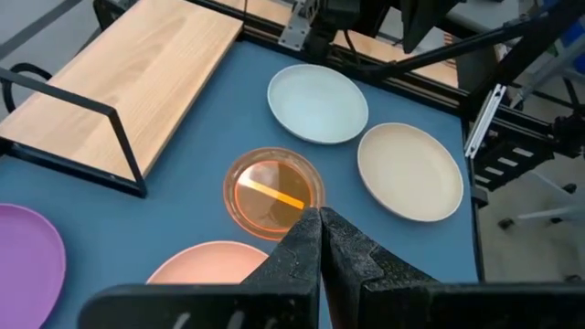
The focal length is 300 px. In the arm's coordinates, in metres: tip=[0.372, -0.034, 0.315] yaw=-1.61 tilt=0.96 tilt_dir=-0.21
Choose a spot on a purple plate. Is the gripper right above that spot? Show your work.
Purple plate: pixel (31, 242)
Spot straight below the gripper: (244, 320)
Gap right in the image: about -0.262 m
Gap up in the image: about 0.076 m
Image right, in the arm's axes = (cos(yaw), sin(yaw)) = (cos(-1.61), sin(-1.61)) = (-0.039, -0.999)
Image up, in the arm's axes = (-sin(yaw), cos(yaw)) = (0.999, -0.039)
Move = gap right * image right + gap up * image up = -0.262 * (-0.039, -0.999) + 0.076 * (0.999, -0.039) = (0.086, 0.259) m
Target = tip + move = (0.372, -0.034) + (0.086, 0.259) = (0.458, 0.225) m
Length of the move = sqrt(0.086^2 + 0.259^2) = 0.273 m
Lined up (within 0.02 m)? 0.273 >= 0.02, so no
